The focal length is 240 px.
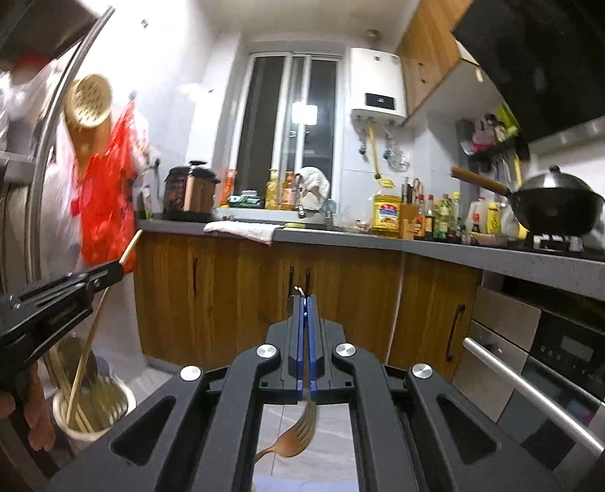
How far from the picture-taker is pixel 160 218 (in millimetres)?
1050

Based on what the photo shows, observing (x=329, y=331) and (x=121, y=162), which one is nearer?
(x=329, y=331)

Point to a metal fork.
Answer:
(300,435)

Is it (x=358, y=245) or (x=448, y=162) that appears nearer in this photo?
(x=358, y=245)

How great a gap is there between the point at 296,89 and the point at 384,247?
143.4 centimetres

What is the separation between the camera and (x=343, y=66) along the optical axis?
1543mm

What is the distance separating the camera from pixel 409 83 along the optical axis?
114.2cm

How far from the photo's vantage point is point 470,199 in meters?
1.069

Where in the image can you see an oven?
(549, 365)

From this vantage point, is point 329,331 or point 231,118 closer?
point 329,331

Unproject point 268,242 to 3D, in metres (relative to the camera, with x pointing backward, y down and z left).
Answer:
(-0.875, -0.014, 0.125)

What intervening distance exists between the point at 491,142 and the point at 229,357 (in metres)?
1.568

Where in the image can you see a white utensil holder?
(92, 414)

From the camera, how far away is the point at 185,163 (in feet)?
4.389

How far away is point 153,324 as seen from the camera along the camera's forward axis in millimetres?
968

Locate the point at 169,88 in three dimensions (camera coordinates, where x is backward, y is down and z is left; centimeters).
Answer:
(-98.9, -87.8, 74.4)

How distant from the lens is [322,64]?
1.551 m

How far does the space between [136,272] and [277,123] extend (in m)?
1.345

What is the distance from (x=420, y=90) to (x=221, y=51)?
1.397 metres

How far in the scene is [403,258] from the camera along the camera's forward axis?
89.4 cm
